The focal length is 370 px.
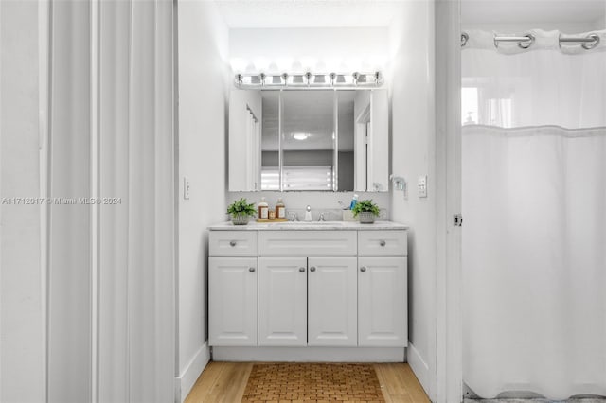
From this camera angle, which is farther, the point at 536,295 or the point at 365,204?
the point at 365,204

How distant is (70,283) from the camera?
2.52 ft

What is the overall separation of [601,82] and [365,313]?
174 centimetres

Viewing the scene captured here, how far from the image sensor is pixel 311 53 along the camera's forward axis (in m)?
2.92

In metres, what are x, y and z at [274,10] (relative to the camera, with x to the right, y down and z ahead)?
(-0.21, -1.38, 2.67)

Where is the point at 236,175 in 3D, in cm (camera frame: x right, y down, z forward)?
(-51, -20, 281)

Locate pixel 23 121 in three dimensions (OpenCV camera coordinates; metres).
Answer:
(-0.46, -0.13, 0.60)

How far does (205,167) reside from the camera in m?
2.30

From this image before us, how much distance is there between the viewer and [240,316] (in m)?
2.23

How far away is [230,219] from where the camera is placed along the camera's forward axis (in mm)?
2686

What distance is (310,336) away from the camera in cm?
223

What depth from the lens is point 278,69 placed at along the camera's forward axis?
2.90 m

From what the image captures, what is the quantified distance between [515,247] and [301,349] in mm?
1347

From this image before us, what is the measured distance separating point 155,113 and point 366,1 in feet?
6.18

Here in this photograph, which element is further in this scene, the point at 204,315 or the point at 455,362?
the point at 204,315

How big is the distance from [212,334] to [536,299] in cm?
179

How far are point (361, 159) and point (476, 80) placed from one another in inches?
43.1

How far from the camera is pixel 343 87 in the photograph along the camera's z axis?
2.85m

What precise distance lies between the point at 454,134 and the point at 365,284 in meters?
1.01

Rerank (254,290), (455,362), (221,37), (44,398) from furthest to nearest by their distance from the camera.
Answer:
(221,37), (254,290), (455,362), (44,398)

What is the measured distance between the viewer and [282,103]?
113 inches

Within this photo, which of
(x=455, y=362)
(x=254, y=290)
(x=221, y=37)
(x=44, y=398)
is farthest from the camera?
(x=221, y=37)

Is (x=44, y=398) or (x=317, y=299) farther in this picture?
(x=317, y=299)
